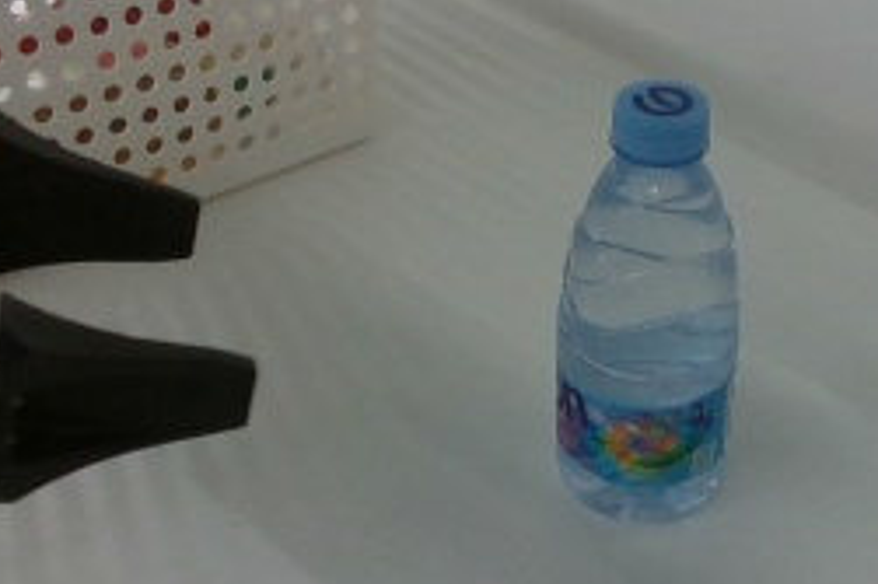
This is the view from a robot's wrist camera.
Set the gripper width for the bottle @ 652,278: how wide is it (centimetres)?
Approx. 6 cm
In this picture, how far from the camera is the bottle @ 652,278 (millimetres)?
Approx. 520 mm
